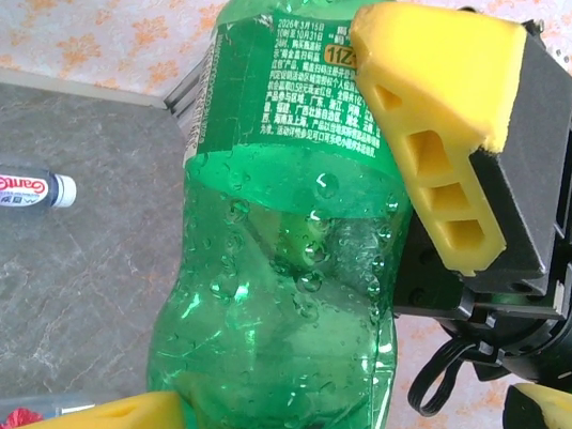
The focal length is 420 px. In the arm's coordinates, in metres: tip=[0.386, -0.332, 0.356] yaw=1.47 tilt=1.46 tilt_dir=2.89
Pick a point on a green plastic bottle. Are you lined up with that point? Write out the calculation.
Green plastic bottle: at (289, 315)
Where the gripper would land, going straight down: (342, 407)
Offset right in the picture: about -0.024 m
Offset up in the picture: about 0.009 m
Picture right, in the arm's axes = (cos(yaw), sin(yaw)) = (cos(1.47), sin(1.47)) = (0.101, 0.995)
Picture up, in the arm's axes = (-sin(yaw), cos(yaw)) = (-0.995, 0.101)
Move = offset right * picture right + offset up * picture up = -0.024 * (0.101, 0.995) + 0.009 * (-0.995, 0.101) = (-0.011, -0.023) m
Goal = tip + move = (0.386, -0.332) + (-0.011, -0.023) = (0.375, -0.355) m
Length of the move = sqrt((-0.011)^2 + (-0.023)^2) = 0.025 m
Lined up (within 0.02 m)? 0.025 >= 0.02, so no
